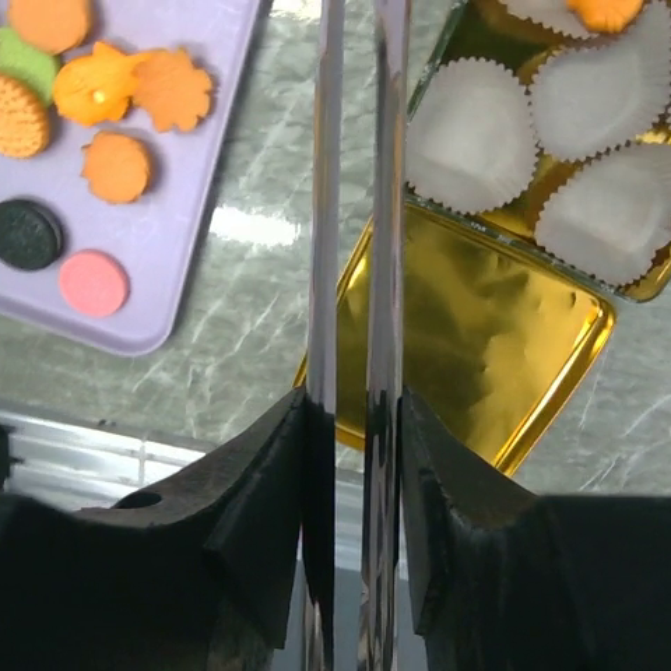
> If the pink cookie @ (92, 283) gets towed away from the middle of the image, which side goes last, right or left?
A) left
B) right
B
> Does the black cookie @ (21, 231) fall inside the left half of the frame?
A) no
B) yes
B
